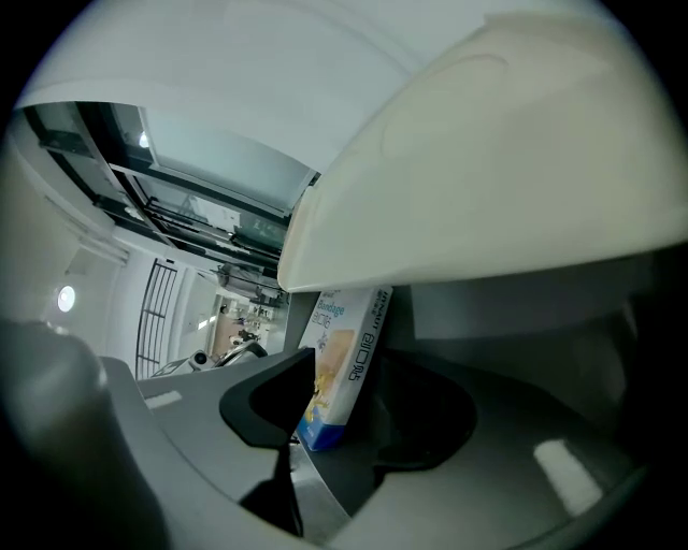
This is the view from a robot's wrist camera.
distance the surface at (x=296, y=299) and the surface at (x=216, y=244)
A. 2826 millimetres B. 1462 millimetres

A. 2826 millimetres

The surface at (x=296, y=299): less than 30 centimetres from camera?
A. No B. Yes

B. Yes

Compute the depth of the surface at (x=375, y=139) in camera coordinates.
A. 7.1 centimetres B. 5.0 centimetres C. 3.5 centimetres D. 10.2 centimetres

D. 10.2 centimetres

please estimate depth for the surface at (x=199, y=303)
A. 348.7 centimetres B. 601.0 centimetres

A. 348.7 centimetres

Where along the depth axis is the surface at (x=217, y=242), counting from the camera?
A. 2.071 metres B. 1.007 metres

A. 2.071 metres

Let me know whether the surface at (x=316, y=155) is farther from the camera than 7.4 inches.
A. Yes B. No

A. Yes

